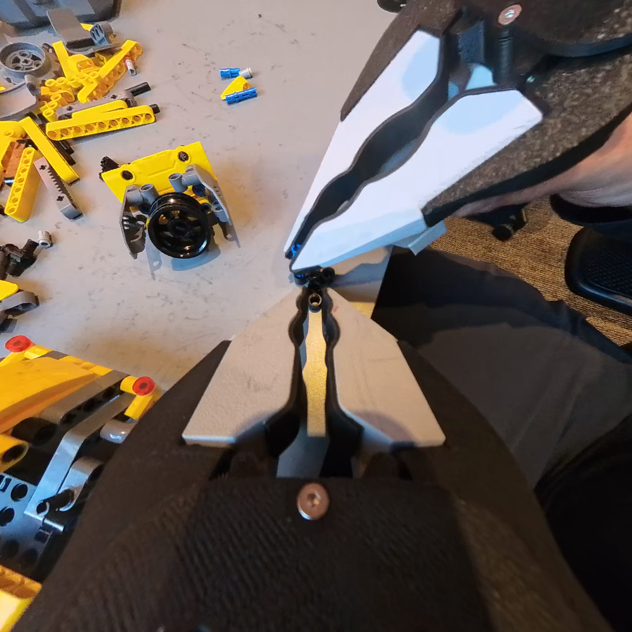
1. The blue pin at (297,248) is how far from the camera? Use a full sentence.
Seen from the camera, the blue pin at (297,248) lies at a depth of 0.135 meters.
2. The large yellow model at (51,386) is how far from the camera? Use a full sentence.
Seen from the camera, the large yellow model at (51,386) lies at a depth of 0.097 meters.
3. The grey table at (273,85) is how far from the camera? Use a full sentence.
Seen from the camera, the grey table at (273,85) lies at a depth of 0.208 meters.
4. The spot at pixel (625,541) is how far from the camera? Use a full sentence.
Seen from the camera, the spot at pixel (625,541) lies at a depth of 0.153 meters.
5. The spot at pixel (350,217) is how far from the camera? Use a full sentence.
Seen from the camera, the spot at pixel (350,217) lies at a depth of 0.110 meters.
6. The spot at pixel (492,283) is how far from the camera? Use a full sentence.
Seen from the camera, the spot at pixel (492,283) lies at a depth of 0.266 meters.
